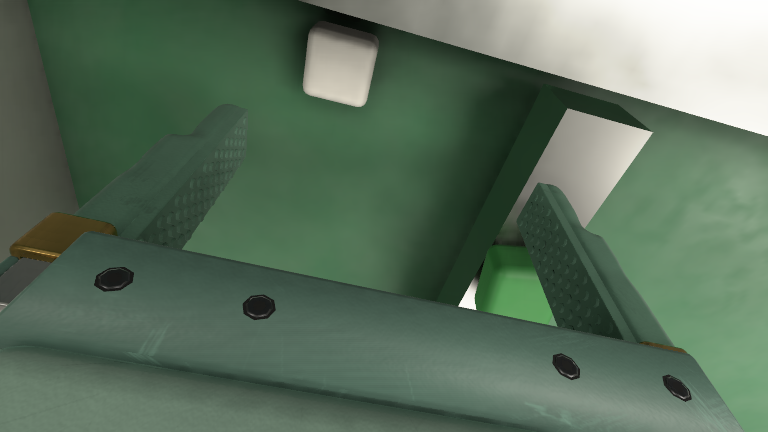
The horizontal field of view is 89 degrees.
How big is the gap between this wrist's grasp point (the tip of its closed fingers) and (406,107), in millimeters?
62

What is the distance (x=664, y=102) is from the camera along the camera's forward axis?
14.4 cm

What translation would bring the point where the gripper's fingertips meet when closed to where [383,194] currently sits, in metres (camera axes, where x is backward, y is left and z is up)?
(-0.080, 0.004, -0.005)

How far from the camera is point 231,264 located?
2.52 inches

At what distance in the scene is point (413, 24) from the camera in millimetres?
132

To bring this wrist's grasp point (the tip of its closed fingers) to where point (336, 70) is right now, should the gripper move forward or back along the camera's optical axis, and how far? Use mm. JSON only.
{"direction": "forward", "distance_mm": 19}

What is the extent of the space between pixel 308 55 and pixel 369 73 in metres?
0.027

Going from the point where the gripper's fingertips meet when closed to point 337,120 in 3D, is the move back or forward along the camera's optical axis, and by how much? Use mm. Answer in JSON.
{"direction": "forward", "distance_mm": 54}

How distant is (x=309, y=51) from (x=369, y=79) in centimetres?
2.8

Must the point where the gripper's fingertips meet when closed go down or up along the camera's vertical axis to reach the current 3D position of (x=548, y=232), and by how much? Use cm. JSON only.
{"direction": "down", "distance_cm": 2.4}

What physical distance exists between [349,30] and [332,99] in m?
0.030

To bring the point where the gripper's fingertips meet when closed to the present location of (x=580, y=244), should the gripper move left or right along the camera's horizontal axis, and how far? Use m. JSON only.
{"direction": "right", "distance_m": 0.058}

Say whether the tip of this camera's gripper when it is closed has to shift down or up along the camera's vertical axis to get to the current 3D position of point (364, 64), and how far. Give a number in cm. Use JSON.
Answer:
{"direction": "up", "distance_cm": 4.7}

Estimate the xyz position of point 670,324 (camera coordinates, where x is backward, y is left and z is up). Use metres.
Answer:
(-0.288, -0.211, -0.080)

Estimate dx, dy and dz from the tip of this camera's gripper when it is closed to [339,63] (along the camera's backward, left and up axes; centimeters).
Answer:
(-1.8, 2.3, 4.8)

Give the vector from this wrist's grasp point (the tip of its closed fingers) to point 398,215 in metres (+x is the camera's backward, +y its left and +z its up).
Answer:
(-0.088, -0.005, -0.018)

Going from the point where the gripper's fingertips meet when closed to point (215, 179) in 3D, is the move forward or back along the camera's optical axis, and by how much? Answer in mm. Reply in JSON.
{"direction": "back", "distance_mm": 31}

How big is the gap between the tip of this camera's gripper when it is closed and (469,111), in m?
0.072

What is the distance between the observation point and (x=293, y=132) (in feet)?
0.690

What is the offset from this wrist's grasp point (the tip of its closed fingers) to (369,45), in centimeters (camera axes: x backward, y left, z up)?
(-1.4, 1.0, 5.4)
